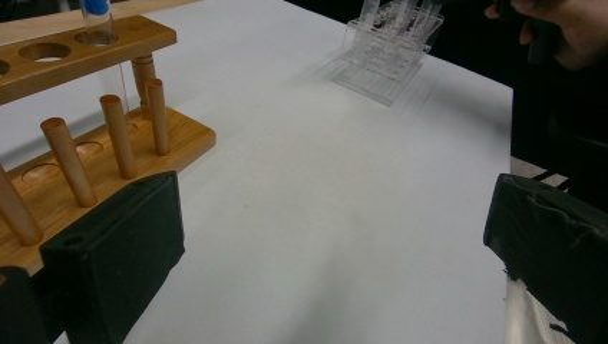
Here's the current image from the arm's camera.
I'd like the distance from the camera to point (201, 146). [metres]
About 0.246 m

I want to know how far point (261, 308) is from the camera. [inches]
About 6.8 in

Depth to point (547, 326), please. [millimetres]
About 200 mm

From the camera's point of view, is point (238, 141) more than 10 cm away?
Yes

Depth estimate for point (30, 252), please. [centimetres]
About 15.7 cm

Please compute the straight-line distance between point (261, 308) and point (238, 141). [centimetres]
About 14.8 cm

